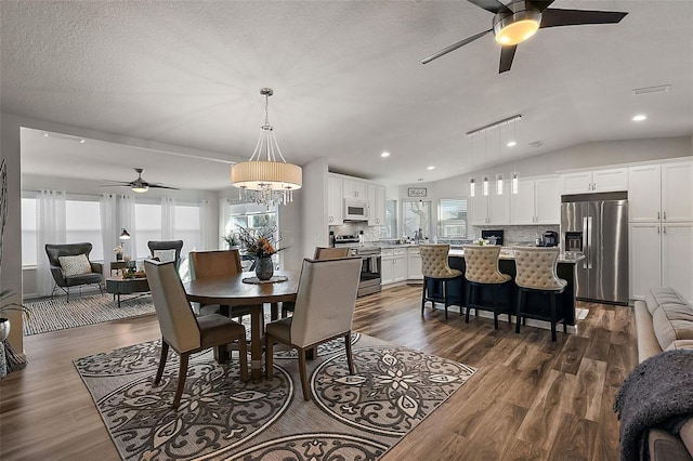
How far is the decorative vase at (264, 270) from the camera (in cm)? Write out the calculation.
Endpoints: (264, 256), (264, 281)
True span ~ 22.9 cm
Span in pixels = 281 - 256 = 25 px
Focal length ~ 310 px
Distance = focal length * true span / span in pixels = 310 * 22.9 / 25 = 284.0 cm
